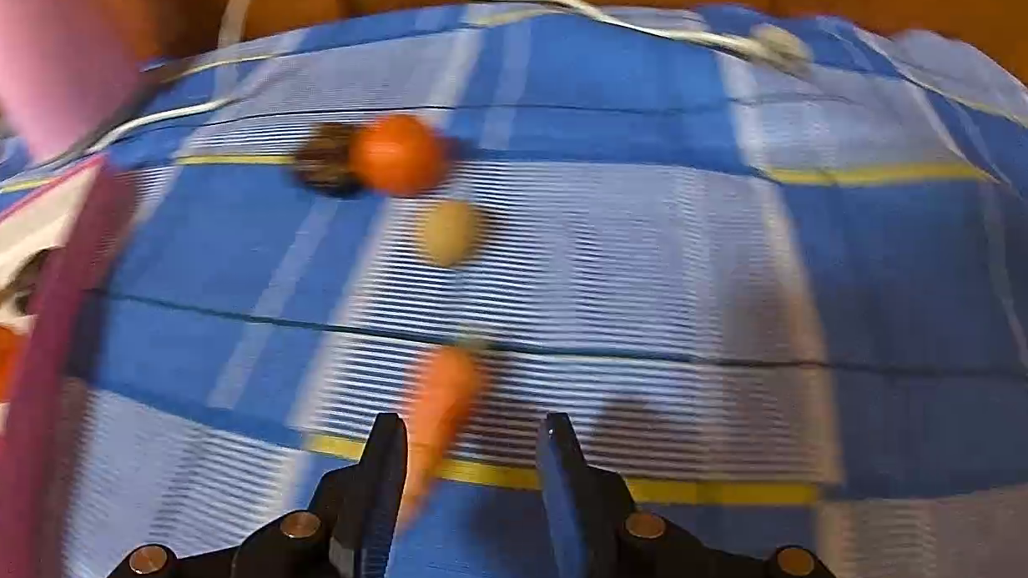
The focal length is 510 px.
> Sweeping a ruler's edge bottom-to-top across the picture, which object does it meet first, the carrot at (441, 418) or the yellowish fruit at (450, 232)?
the carrot
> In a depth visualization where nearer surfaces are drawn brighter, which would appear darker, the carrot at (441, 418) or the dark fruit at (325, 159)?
the dark fruit
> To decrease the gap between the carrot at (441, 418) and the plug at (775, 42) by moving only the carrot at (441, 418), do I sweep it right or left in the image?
right
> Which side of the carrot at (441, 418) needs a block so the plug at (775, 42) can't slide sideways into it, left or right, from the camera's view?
right
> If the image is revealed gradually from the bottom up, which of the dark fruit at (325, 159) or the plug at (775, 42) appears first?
the dark fruit
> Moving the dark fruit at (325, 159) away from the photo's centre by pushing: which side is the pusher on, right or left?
right
